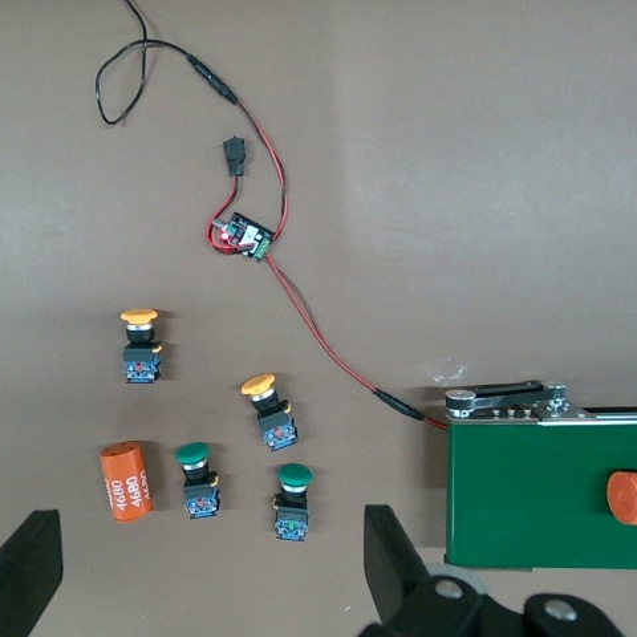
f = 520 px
### Viewing this image upside down (turned, not mirrored), which side of the yellow-capped button seen at <260, 384> is the orange cylinder seen at <121, 461> on, right or left?
right

### Told to pick the object farther left in the photo, which should the robot choose: the orange cylinder seen at <121, 461> or the yellow-capped button seen at <260, 384>?
the orange cylinder

